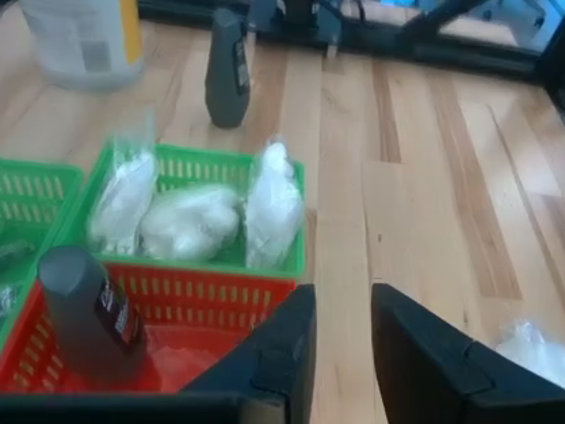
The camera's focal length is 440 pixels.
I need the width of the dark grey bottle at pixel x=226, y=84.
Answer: 3.6 centimetres
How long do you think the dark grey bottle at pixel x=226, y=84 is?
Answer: 10.9 centimetres
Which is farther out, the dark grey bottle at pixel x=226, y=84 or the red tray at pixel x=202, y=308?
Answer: the dark grey bottle
